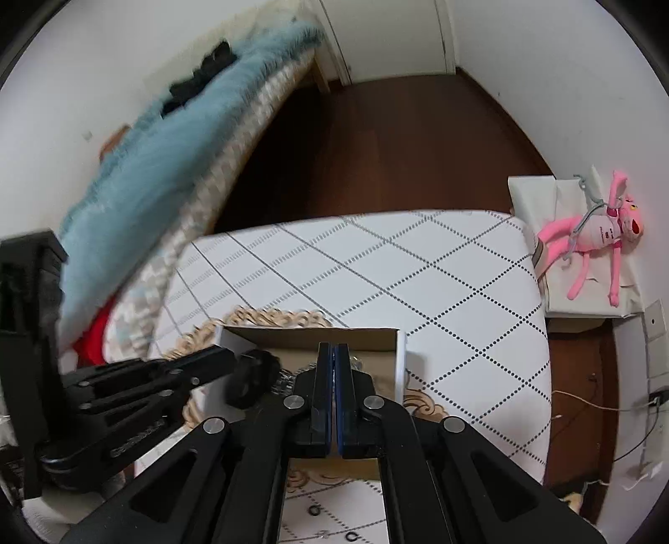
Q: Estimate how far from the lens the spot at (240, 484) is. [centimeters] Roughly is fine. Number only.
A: 4
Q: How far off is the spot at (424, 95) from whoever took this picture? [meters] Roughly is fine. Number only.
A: 1.23
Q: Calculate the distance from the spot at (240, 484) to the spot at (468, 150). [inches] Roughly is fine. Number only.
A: 50
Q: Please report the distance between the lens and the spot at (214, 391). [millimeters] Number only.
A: 216
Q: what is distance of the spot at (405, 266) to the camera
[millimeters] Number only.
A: 285
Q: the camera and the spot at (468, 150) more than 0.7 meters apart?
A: yes
